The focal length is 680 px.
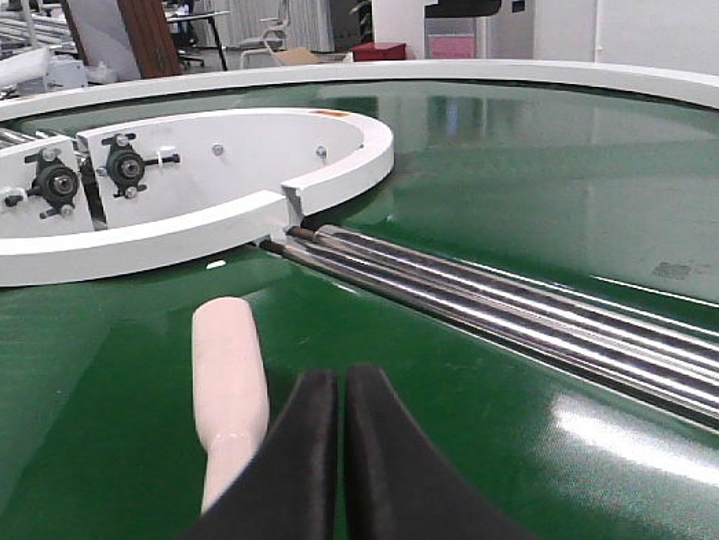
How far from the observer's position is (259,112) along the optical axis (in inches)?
44.67

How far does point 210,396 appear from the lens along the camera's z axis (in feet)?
1.127

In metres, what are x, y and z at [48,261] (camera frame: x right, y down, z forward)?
(-0.280, -0.008, 0.608)

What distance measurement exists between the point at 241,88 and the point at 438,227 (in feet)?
3.668

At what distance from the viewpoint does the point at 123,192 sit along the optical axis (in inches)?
44.08

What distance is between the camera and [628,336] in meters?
0.476

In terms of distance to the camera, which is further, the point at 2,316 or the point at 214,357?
the point at 2,316

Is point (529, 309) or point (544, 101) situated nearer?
point (529, 309)

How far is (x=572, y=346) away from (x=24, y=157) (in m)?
0.855

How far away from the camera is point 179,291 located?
594 mm

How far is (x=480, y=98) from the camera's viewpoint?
1289 millimetres

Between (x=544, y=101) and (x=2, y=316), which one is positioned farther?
(x=544, y=101)

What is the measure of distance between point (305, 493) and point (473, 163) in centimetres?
84.1

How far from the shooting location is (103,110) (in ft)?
4.954

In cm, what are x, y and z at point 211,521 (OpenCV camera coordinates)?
(-1.7, 2.9, 8.0)

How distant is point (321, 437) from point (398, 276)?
50.0cm

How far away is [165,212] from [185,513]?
87.7 cm

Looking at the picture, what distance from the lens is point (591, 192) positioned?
749 millimetres

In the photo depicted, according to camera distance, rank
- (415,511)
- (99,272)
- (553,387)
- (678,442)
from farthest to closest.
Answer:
(99,272)
(553,387)
(678,442)
(415,511)

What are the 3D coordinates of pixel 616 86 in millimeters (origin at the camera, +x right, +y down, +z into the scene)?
(456, -328, 1225)

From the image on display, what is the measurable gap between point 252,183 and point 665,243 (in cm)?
71.5

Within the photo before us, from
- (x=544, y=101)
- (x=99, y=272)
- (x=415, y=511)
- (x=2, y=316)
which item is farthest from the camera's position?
(x=544, y=101)

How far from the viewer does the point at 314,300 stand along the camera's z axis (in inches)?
21.98
